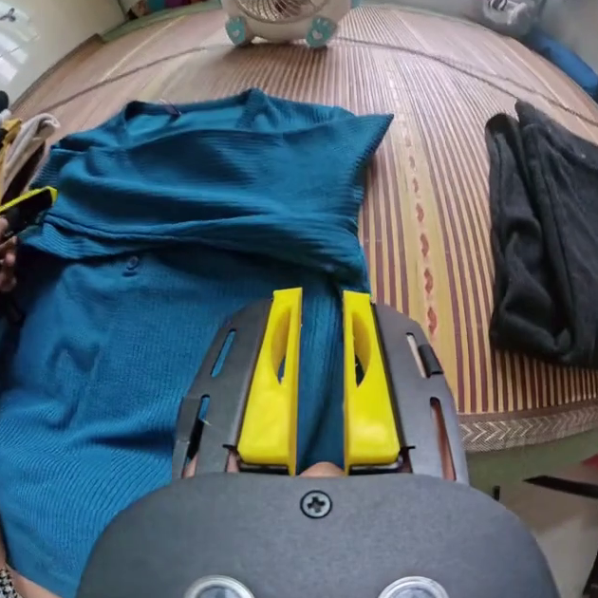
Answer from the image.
**am i right that point 475,104 is further from camera than point 157,432
Answer yes or no.**
yes

**What's the distance to point 228,178 from the camera position?**
23.3cm

**Point 548,422 is how far from the camera?**
14.2cm

**Point 228,178 is how far from point 497,152?**
29.8cm

**Which one is more in the foreground, point 452,159 or point 476,394?**
point 476,394

**How much distance separates the camera from point 497,152?**
22.3cm

